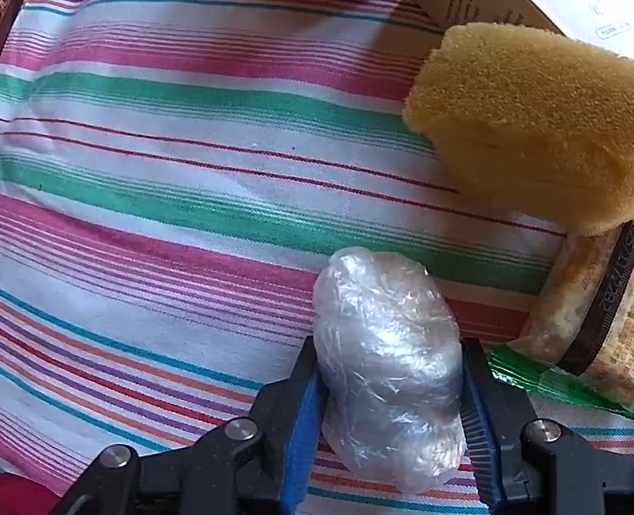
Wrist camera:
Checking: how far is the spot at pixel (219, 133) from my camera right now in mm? 221
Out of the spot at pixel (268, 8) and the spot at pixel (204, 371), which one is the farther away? spot at pixel (268, 8)
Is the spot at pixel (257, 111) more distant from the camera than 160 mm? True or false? True
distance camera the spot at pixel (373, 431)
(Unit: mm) 101
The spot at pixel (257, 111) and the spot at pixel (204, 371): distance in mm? 136
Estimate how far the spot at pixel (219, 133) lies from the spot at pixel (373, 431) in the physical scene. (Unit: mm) 176
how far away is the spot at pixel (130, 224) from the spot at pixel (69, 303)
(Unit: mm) 58
